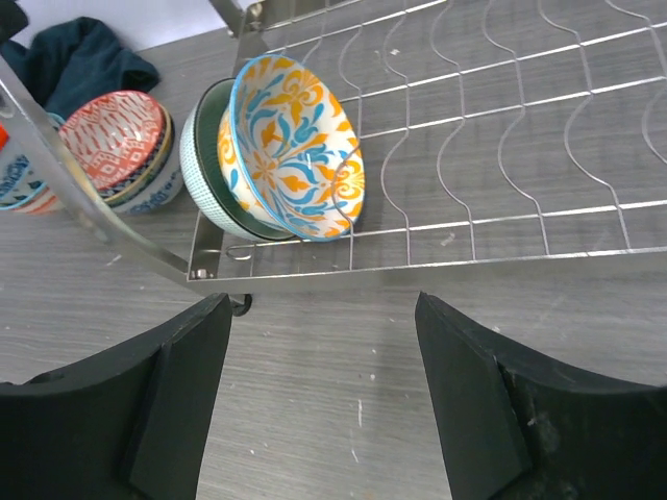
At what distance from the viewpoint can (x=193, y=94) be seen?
0.50 metres

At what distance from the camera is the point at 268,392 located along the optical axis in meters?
0.30

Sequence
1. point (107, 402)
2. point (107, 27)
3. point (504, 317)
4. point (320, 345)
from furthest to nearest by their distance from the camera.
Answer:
point (107, 27), point (320, 345), point (504, 317), point (107, 402)

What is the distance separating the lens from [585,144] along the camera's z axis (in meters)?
0.29

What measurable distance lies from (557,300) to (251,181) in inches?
7.89

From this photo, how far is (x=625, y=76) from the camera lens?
0.29 m

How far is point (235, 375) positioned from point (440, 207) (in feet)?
0.68

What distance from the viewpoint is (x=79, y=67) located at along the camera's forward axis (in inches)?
21.65

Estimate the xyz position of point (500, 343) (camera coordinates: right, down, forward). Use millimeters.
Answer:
(41, 21, 96)

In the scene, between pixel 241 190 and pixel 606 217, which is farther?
pixel 606 217

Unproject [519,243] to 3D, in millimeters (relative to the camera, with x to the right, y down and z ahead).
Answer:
(130, -8, 277)

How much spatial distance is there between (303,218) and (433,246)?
97 mm

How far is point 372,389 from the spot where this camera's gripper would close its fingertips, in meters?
0.15

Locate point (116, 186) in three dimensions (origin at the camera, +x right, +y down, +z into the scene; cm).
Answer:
(-18.7, -6.0, 35.8)

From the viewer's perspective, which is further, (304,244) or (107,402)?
(304,244)

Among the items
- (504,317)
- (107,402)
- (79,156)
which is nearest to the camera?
(107,402)

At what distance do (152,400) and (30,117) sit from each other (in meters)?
0.19

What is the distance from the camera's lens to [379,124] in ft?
1.20

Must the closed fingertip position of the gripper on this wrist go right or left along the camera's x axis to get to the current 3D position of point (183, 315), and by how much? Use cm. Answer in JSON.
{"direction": "left", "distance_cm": 4.0}

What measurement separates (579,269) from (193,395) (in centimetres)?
24.1

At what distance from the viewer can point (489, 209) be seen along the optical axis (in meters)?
0.29

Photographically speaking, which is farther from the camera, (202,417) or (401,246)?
(401,246)

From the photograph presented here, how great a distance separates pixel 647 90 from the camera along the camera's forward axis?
28.4cm

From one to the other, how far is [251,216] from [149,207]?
7.30 inches

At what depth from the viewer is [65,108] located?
1.762ft

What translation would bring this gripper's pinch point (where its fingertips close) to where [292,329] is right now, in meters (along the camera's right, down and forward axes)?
(-0.025, 0.040, 0.169)

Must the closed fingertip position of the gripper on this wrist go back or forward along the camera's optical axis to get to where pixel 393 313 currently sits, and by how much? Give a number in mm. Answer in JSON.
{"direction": "forward", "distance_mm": 142}
